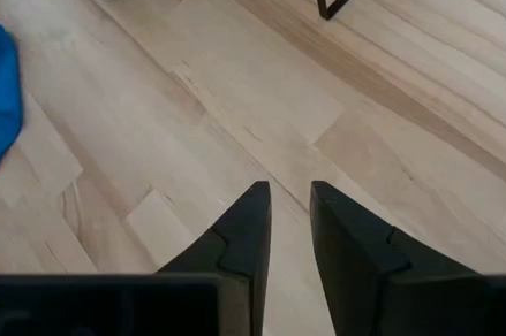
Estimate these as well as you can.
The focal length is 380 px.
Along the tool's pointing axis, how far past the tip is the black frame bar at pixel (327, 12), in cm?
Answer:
31.4 cm along the approach axis.
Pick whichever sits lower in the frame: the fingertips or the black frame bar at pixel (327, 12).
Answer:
In the frame, the fingertips appear lower than the black frame bar at pixel (327, 12).
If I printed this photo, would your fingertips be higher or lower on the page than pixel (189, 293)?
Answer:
The fingertips are higher in the photo.
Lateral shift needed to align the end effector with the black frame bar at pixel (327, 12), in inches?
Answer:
Should be 2.3 in right.
